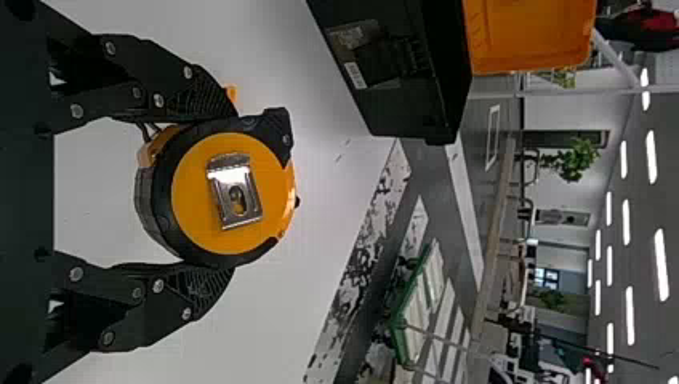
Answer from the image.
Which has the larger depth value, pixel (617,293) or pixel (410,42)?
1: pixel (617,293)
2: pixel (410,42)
1
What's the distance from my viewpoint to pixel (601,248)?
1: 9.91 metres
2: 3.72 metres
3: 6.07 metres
1
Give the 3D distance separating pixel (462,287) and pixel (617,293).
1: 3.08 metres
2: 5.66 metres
2
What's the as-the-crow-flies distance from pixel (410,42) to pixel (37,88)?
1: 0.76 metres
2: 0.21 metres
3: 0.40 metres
3
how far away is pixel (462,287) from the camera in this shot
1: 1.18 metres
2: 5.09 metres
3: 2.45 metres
2
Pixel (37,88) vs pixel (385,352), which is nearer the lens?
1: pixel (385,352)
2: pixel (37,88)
2
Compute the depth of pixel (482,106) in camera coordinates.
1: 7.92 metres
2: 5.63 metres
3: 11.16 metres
2
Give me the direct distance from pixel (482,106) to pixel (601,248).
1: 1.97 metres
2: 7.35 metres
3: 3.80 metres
2
